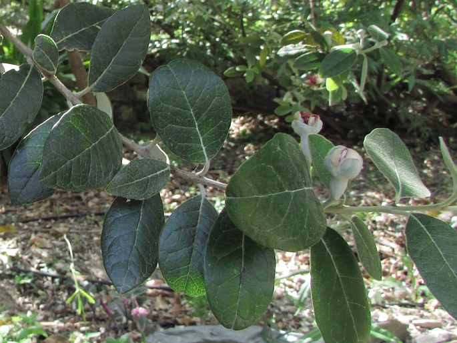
What's the minimum gripper opening that fits around the dark green oval leaf seen at <237, 275>? Measure in inches. Just the number.
1.3

I'm curious how wide the flower bud seen at <341, 168> is. Measure in inches. Just the number.
0.7

Depth estimate for the flower bud seen at <341, 168>, please. Measure in inches. Just the number.
13.8

Counting whichever dimension is longest, which is bigger, the flower bud seen at <341, 168> or the dark green oval leaf seen at <237, 275>?
dark green oval leaf

Compute the norm of the vector from the leaf midrib seen at <342, 288> to the flower bud seen at <341, 168>. Measure in inches. Just the number.
2.4

